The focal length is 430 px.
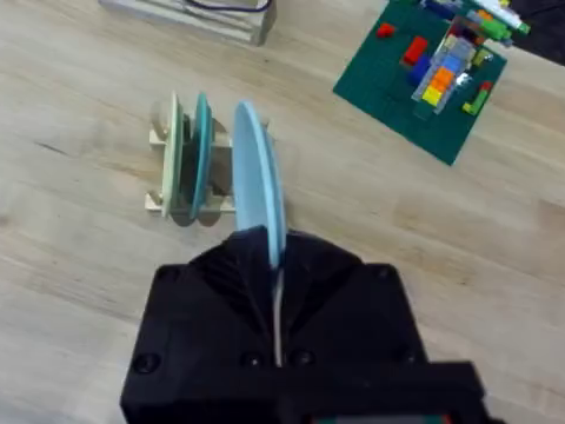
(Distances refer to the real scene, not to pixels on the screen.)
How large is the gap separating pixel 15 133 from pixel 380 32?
41.2 centimetres

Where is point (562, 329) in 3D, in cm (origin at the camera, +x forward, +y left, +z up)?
(48.0, -30.5, -12.8)

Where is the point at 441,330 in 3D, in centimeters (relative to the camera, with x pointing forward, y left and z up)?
(45.9, -16.7, -12.5)

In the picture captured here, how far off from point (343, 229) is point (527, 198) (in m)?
0.224

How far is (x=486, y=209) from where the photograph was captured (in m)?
0.492

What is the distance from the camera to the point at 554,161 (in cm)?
51.6

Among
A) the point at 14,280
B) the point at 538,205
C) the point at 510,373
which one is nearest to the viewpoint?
the point at 14,280

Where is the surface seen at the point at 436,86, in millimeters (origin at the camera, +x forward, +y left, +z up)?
(430, -152, 125)

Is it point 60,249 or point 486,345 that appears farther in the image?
point 486,345

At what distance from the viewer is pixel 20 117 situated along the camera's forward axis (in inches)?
17.05

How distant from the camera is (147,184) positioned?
440mm

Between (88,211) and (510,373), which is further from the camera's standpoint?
(510,373)

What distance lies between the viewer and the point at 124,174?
43.8cm

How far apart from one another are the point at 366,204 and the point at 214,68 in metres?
0.224

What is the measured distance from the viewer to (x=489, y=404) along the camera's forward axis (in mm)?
446

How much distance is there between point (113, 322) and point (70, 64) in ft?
0.897

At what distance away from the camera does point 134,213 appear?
433mm

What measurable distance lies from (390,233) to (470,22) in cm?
22.3

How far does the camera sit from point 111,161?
438 millimetres

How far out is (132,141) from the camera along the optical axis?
1.460 feet

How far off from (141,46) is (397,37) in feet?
0.964

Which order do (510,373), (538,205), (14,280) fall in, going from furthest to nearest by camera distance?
(538,205) > (510,373) > (14,280)
